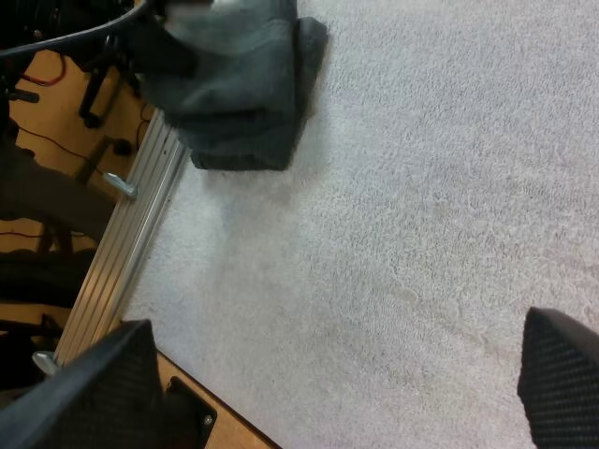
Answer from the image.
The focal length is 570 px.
Operator: am i right that the spot at <372, 166> is further from camera than the spot at <522, 272>
Robot: Yes
Operator: am i right that the spot at <420, 238> is further from camera than the spot at <293, 238>
Robot: No
Operator: am i right that the spot at <192, 238> is further from camera than the spot at <187, 121>
Robot: Yes
Operator: Compute the depth of the spot at <284, 209> in camera coordinates.
Robot: About 53.5 centimetres
Operator: The spot at <522, 272> and the spot at <284, 209>: distance?
Robot: About 23.2 centimetres
Operator: need distance the spot at <372, 166> to the spot at <420, 238>
Robot: About 8.2 centimetres
